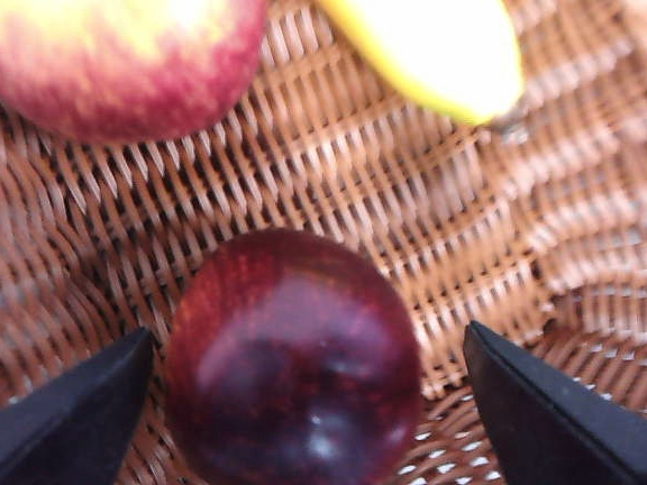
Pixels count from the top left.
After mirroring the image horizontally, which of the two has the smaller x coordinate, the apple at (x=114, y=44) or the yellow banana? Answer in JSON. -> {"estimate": "the yellow banana"}
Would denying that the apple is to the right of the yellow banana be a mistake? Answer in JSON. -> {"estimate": "no"}
